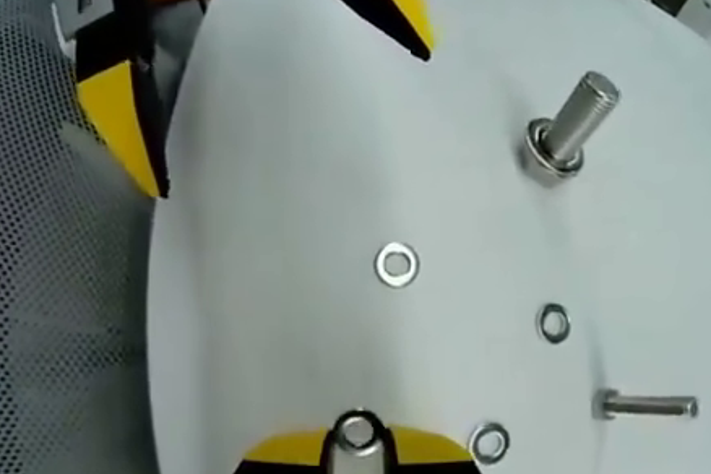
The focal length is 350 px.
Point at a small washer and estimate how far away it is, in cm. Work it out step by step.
Pixel: (395, 250)
Opposite edges: (381, 280), (411, 250)
Span in the image = √((411 − 381)² + (280 − 250)²) = 42 px
Real span ≈ 1.9 cm
Distance = focal length × real span ÷ span in the image = 350 × 1.9 ÷ 42 = 15.8 cm
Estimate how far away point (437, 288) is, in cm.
14.5
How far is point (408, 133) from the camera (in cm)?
16.6
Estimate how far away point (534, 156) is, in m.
0.146
